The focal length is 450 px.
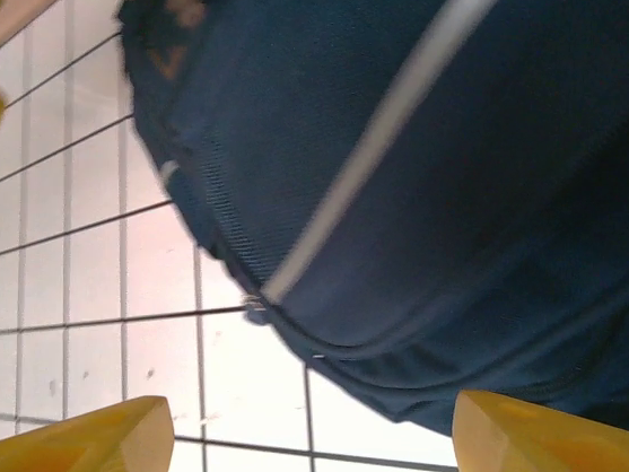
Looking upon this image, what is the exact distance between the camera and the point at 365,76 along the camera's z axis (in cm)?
17.6

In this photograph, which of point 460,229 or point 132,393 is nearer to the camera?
point 460,229

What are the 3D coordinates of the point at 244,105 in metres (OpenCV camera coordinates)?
(-0.035, -0.064, 0.221)

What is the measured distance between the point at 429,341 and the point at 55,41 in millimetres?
586

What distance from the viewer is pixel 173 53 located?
0.289 m

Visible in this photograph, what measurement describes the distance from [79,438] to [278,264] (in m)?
0.136

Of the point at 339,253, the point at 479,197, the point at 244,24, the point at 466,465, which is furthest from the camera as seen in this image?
the point at 244,24

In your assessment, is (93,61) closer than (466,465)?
No

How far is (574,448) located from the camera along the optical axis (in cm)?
7.0

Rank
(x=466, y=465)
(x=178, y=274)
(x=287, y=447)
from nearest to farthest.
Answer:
(x=466, y=465), (x=287, y=447), (x=178, y=274)

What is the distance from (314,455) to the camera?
0.286m

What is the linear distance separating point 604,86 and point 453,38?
0.049 metres

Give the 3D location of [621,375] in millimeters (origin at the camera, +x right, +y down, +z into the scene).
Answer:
(119, 54, 173)

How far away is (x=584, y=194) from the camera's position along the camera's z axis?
140 mm

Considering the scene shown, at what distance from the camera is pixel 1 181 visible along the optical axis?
0.576m

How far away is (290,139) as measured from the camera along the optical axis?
0.651ft

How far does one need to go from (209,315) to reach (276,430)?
10.3 centimetres

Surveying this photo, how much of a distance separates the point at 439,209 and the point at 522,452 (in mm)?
101

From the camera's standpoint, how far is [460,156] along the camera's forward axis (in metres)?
0.152

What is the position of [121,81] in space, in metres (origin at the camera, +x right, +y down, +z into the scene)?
(-0.198, -0.158, 0.455)

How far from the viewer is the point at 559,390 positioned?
170 millimetres

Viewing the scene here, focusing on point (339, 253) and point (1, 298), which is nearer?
point (339, 253)
